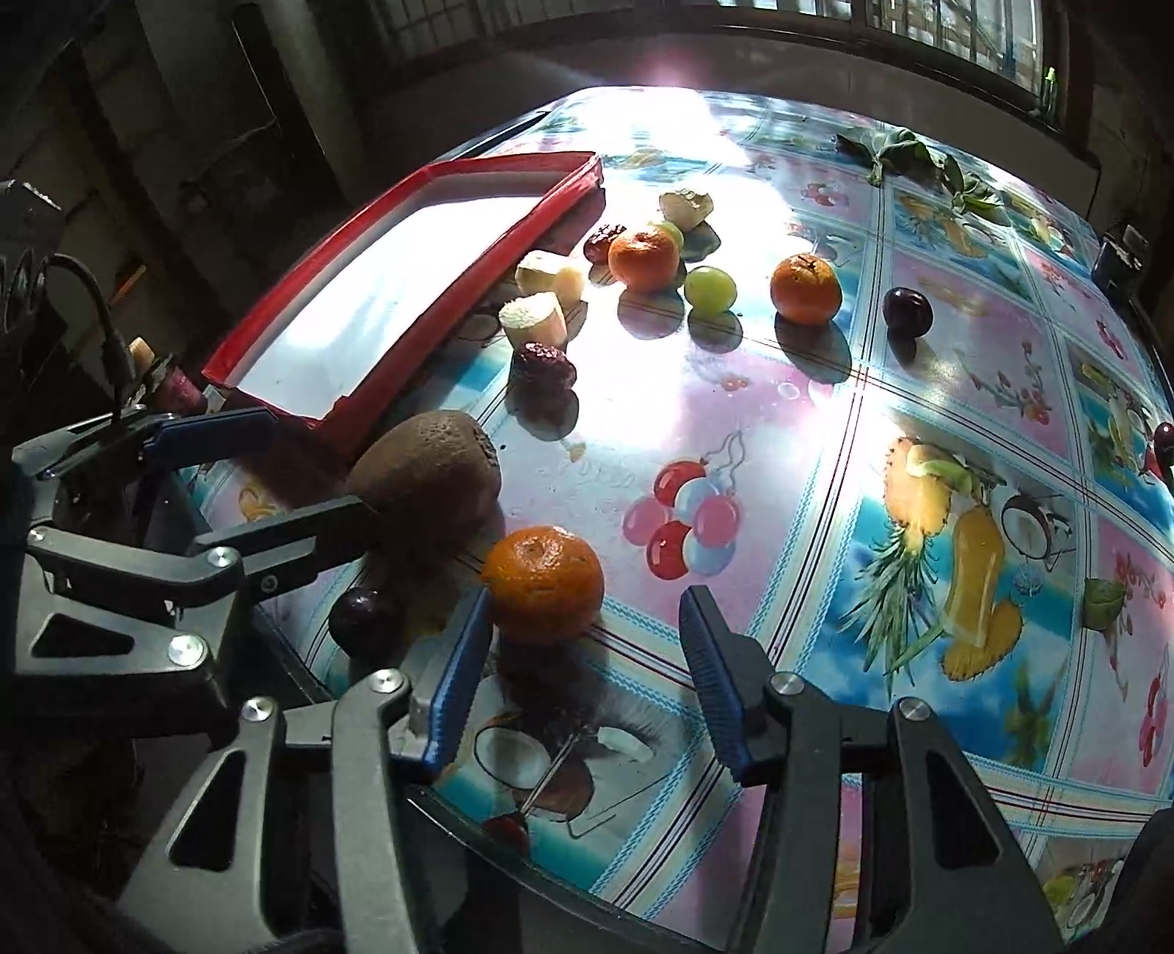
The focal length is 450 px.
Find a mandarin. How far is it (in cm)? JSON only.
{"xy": [544, 584], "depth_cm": 11.8}
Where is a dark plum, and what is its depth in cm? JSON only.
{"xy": [364, 624], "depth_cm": 12.9}
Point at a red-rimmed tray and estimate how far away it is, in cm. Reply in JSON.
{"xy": [470, 294], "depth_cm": 22.1}
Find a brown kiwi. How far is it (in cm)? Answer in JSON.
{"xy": [430, 470], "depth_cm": 14.0}
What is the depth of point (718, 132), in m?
0.358
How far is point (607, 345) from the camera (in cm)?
20.5
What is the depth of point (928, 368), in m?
0.167
